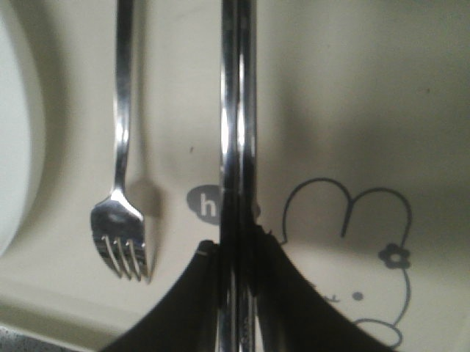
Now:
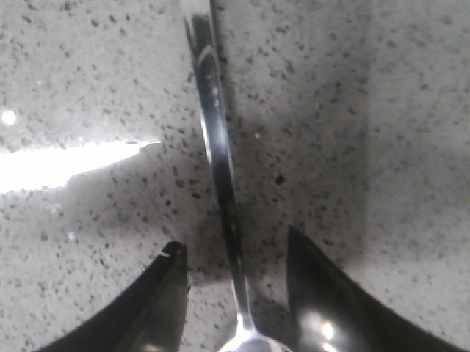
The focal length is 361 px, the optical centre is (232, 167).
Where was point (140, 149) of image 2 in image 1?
out of view
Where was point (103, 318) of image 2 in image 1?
on the gripper
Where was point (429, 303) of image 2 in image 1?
out of view
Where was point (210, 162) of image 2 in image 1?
out of view
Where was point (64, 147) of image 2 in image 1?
out of view
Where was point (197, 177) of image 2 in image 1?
out of view
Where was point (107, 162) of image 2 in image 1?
out of view
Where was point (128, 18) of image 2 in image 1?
out of view
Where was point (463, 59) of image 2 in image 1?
out of view
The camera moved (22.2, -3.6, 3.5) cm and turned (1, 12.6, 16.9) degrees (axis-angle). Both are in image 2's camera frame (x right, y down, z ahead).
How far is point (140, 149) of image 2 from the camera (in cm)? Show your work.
Same point in image 1: out of view, so can't triangulate
Depth by eye ~ 11.9 cm
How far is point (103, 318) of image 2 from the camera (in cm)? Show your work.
Same point in image 1: it moves with the camera, so can't triangulate
Depth by eye ~ 7.3 cm
